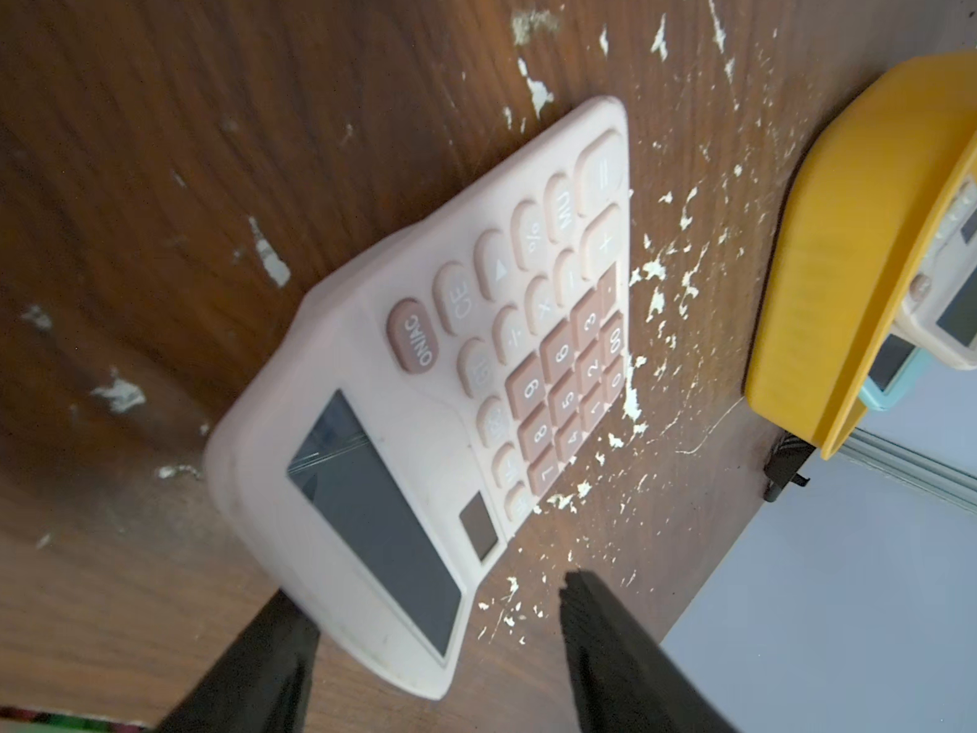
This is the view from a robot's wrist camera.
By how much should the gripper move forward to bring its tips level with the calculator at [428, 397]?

In the pointing direction, the distance still to close between the jaws and the calculator at [428, 397] is 2.3 centimeters.

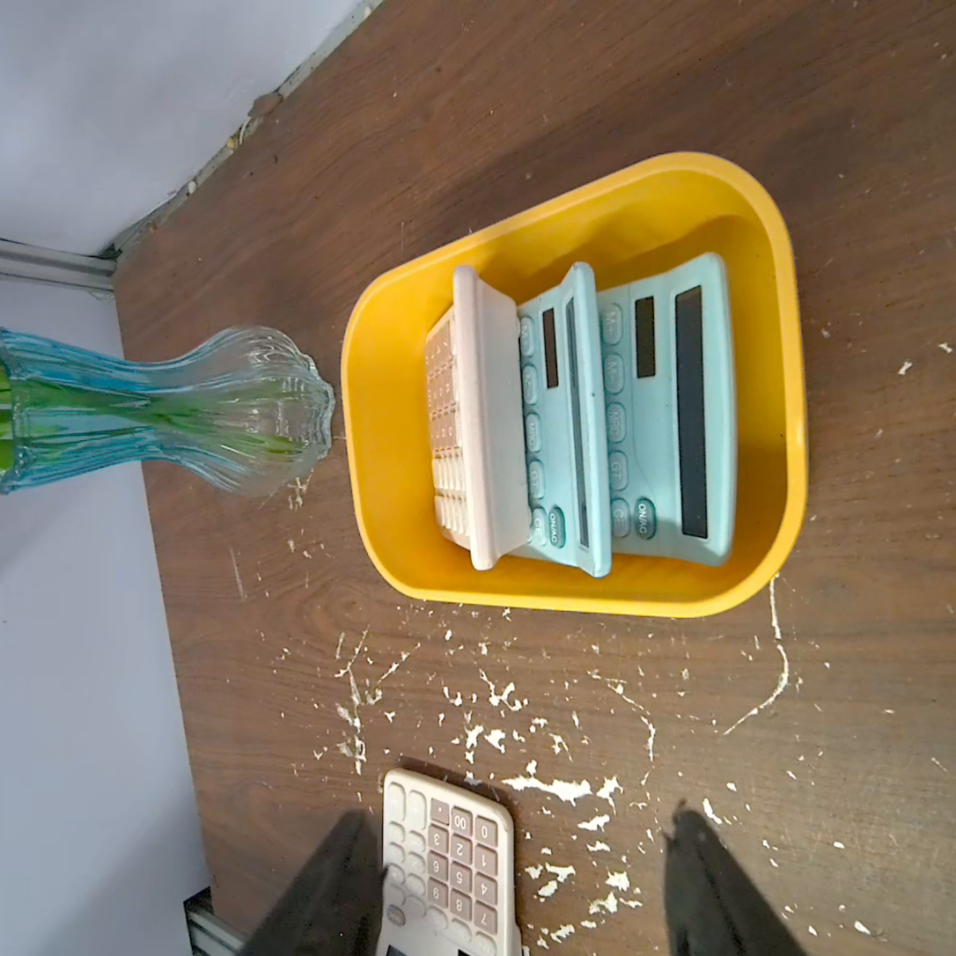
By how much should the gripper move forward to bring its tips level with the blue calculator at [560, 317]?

In the pointing direction, the distance still to close between the jaws and the blue calculator at [560, 317] is 20.6 centimeters.

